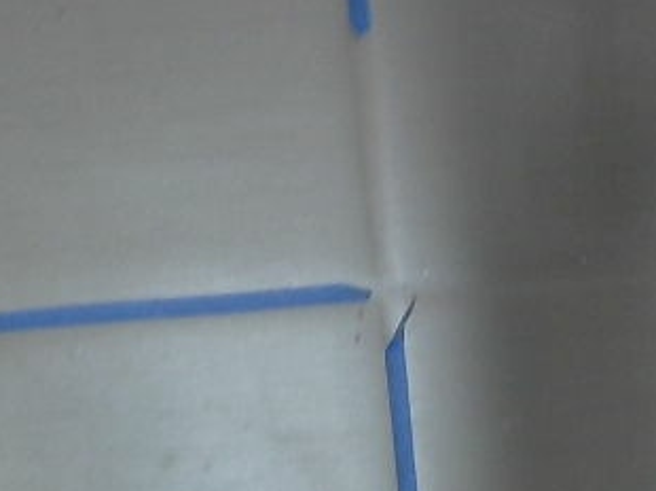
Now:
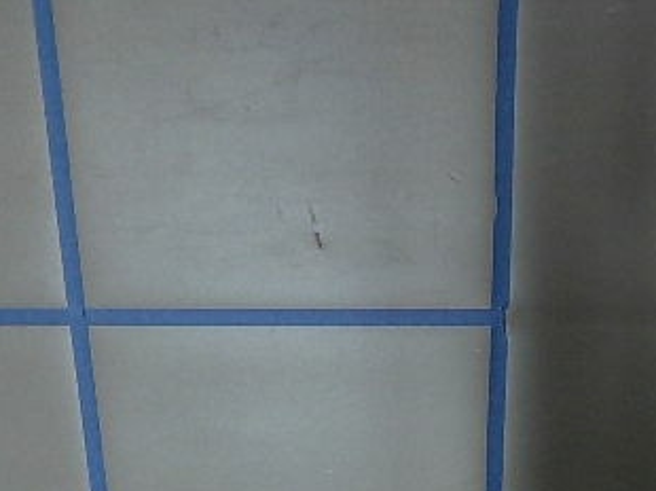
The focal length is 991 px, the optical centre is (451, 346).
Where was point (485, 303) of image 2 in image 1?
out of view
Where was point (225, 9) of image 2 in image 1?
[118, 454]
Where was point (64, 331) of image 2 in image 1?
out of view
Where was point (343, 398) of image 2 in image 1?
out of view
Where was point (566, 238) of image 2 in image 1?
out of view
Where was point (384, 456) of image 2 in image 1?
out of view
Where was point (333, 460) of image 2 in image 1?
out of view
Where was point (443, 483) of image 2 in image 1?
out of view
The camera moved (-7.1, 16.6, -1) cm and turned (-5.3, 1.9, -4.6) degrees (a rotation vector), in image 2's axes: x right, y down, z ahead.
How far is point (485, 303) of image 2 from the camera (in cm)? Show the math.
In image 1: out of view, so can't triangulate
Estimated depth ≈ 55.8 cm
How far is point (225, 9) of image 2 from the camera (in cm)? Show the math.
In image 1: (118, 454)
Lens distortion: small
Without the rotation = (118, 454) rotated by (5.3, -1.9, 4.6) degrees = (79, 334)
Parallax in y = 334 - 9 = 325 px
Pixels from centre = 334 - 346 = -12 px
Depth = (focal length · move down - pixels from centre · move ahead) / parallax = (991 · 16.6 - (-12) · (-1)) / 325 = (16450.6 - 12) / 325 = 16438.6 / 325 = 50.6 cm
